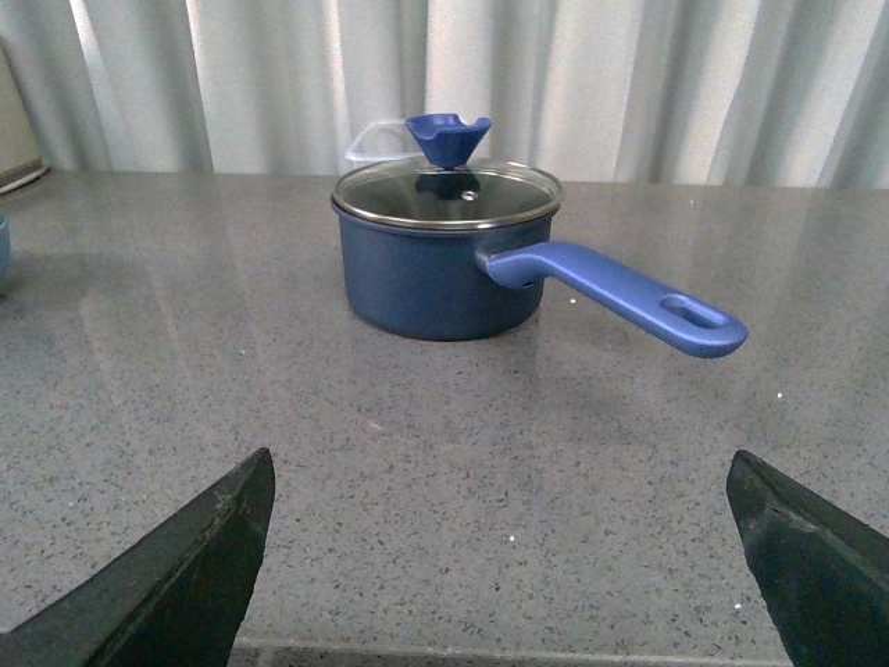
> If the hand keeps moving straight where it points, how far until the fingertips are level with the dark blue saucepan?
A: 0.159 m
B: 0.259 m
B
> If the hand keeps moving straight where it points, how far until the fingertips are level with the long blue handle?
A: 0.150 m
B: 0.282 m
A
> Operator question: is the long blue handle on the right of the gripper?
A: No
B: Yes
B
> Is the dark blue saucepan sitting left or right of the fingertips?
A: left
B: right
A
